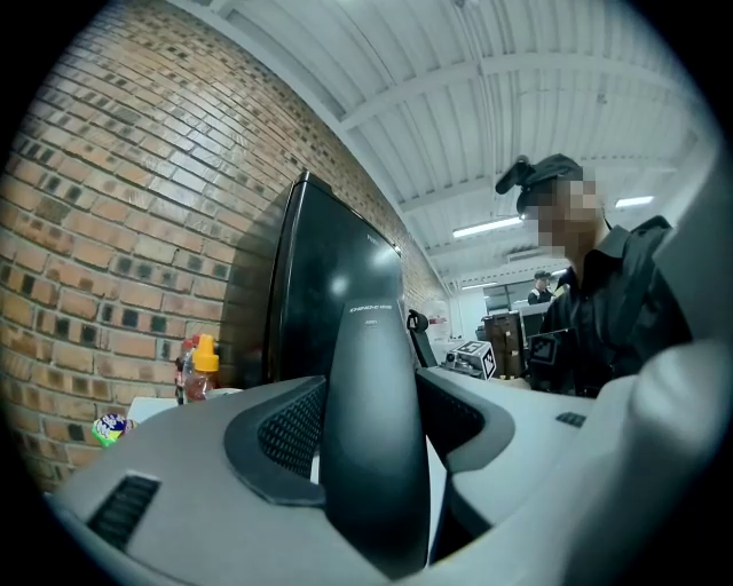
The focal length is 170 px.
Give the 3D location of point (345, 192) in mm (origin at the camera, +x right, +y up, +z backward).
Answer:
(-164, 681, -1099)

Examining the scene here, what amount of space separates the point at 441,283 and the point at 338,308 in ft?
14.400

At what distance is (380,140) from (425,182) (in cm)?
88.5

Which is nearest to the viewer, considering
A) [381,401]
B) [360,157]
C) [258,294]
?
[381,401]

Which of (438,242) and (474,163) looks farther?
(438,242)

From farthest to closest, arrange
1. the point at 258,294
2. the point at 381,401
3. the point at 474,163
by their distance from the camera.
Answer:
1. the point at 474,163
2. the point at 258,294
3. the point at 381,401

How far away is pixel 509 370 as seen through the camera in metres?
1.166

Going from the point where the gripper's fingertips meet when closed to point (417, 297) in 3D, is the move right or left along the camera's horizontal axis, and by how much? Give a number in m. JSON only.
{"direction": "right", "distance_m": 0.655}

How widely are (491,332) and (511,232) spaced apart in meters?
3.129

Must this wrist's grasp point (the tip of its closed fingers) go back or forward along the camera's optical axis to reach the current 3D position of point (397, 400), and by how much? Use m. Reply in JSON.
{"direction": "back", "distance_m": 0.025}

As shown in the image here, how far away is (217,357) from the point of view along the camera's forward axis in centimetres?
17.2

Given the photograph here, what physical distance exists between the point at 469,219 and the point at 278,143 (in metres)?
3.263

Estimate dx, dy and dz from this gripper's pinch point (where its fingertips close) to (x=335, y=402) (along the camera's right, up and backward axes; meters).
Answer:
(-0.027, -0.008, 0.026)

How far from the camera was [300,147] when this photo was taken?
762 millimetres

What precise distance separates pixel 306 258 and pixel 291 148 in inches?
35.07

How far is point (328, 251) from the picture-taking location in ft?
0.932

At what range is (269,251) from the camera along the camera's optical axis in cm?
25.9

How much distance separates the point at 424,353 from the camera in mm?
1131

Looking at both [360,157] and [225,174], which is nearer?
[225,174]

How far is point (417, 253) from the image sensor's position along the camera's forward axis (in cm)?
271.5

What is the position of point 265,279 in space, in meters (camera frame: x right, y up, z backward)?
(-0.160, 0.017, -0.243)

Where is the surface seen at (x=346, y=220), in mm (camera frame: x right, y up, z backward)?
(-46, 146, -340)

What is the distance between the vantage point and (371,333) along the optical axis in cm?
11.5

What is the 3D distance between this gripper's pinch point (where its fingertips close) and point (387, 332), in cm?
2.6

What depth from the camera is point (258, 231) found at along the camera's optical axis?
341 millimetres

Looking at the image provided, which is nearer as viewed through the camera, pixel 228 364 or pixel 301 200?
pixel 301 200

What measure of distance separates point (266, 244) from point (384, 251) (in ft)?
0.957
